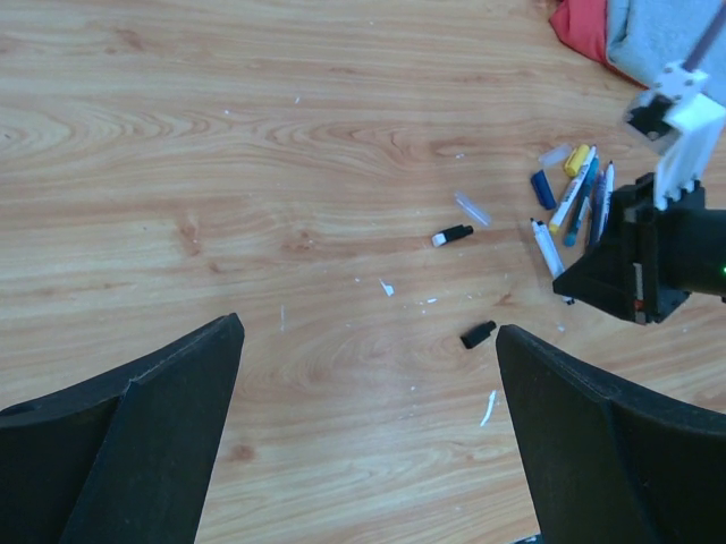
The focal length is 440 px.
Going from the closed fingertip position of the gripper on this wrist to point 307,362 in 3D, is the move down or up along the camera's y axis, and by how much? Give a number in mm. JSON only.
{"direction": "down", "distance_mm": 50}

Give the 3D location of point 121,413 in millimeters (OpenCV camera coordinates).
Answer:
(-46, 25, 81)

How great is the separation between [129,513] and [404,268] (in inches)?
12.79

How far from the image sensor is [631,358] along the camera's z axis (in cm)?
44.4

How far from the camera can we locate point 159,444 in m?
0.095

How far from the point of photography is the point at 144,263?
33.5cm

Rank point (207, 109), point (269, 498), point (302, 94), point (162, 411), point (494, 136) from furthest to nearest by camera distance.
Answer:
point (494, 136), point (302, 94), point (207, 109), point (269, 498), point (162, 411)

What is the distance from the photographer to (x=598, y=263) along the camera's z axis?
34.8 centimetres

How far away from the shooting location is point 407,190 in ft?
1.359

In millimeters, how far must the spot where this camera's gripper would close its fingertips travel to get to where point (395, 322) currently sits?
234

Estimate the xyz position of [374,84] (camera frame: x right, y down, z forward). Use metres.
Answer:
(0.005, -0.187, 0.431)

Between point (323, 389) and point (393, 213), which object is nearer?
point (323, 389)

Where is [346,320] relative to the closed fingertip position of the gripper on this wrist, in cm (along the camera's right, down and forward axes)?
(-1.9, 1.8, 22.0)

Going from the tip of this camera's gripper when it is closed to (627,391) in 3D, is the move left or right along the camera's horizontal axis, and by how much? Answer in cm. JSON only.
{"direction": "right", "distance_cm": 5.2}

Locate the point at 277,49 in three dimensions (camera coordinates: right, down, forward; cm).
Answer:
(-8.6, -21.1, 41.0)

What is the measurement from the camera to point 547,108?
0.489 m

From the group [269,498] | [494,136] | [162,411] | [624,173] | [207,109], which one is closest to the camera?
[162,411]

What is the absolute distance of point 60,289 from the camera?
31.4 centimetres

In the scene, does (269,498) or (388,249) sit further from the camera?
(388,249)

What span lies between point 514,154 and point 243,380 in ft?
1.132

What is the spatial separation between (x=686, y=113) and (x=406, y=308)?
23.7 cm

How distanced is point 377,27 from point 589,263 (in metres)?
0.311

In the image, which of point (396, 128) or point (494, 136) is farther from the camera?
point (494, 136)

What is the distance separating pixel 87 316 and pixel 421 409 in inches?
10.43

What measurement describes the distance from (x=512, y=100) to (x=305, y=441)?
40.1cm

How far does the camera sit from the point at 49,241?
31.9 centimetres

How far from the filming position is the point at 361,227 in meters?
0.392
